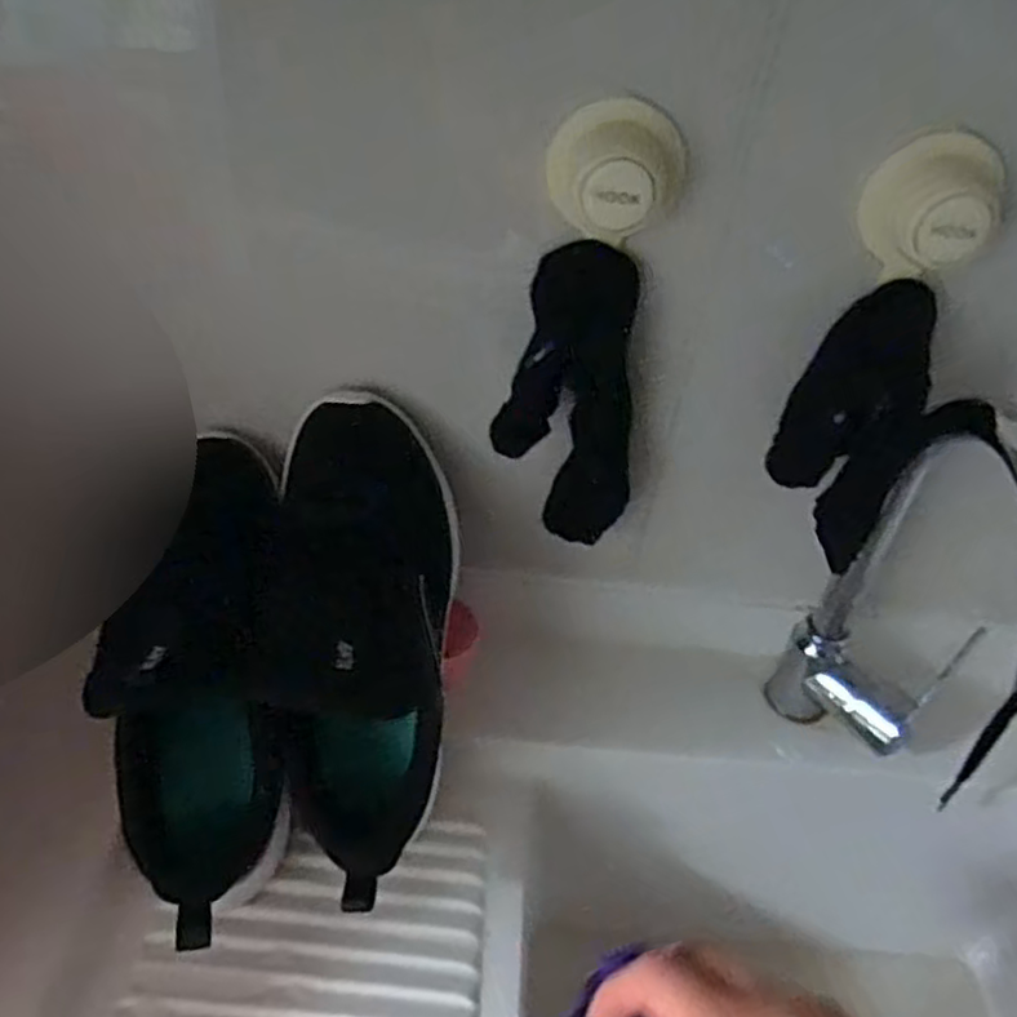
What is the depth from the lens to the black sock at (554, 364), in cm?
49.5
